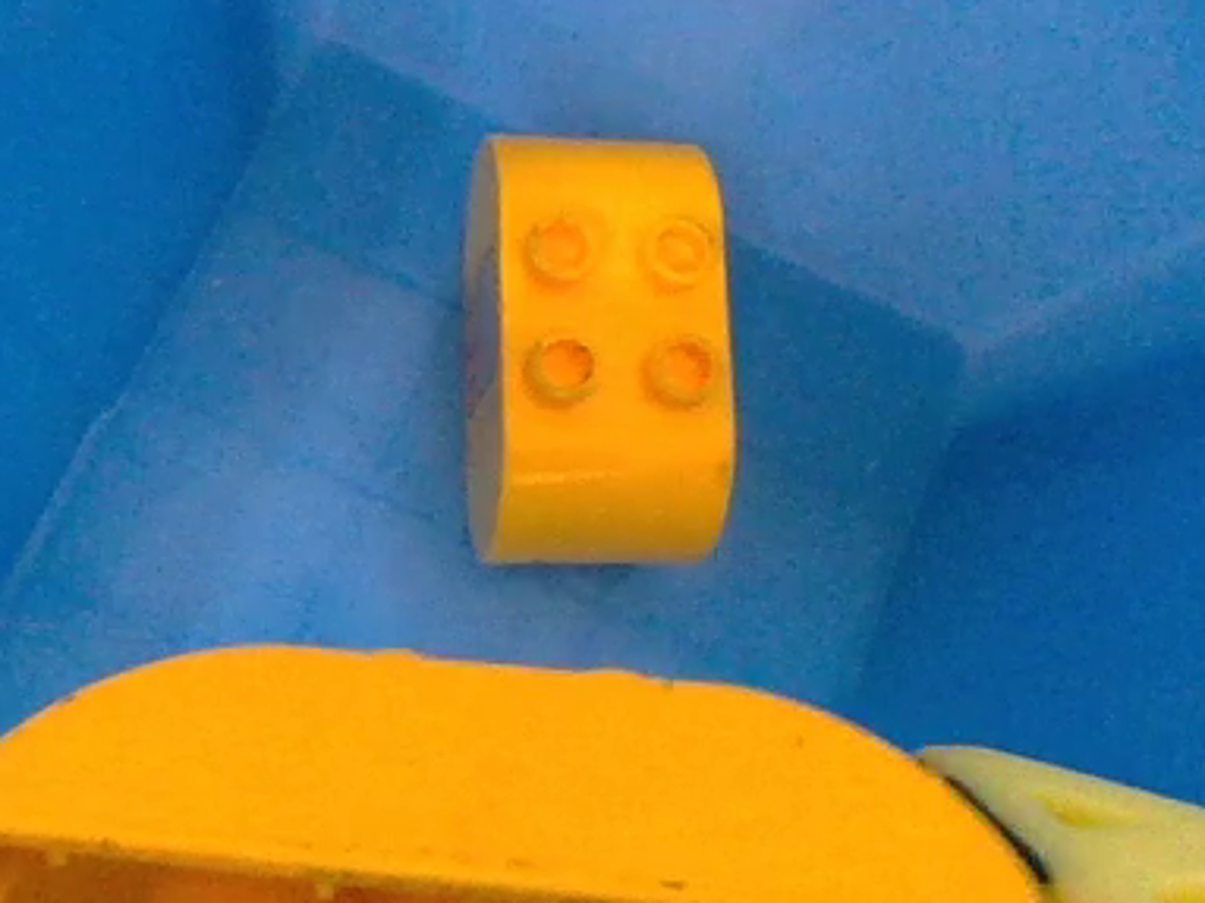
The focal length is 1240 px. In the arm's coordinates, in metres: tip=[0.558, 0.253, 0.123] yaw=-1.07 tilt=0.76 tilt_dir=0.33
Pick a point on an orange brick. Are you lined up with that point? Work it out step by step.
Orange brick: pixel (473, 785)
Spot straight below the gripper: (477, 816)
Gap right in the image ≈ -0.005 m
Gap up in the image ≈ 0.004 m
Image right, in the arm's axes = (cos(yaw), sin(yaw)) = (cos(-1.07), sin(-1.07)) = (0.480, -0.877)
Image up, in the arm's axes = (-sin(yaw), cos(yaw)) = (0.877, 0.480)
Move = gap right × image right + gap up × image up = -0.005 × (0.480, -0.877) + 0.004 × (0.877, 0.480) = (0.001, 0.006) m
Goal = tip + move = (0.558, 0.253) + (0.001, 0.006) = (0.559, 0.259) m
Distance to move = √(0.001² + 0.006²) = 0.006 m
Lined up (within 0.02 m)? 0.006 < 0.02, so yes
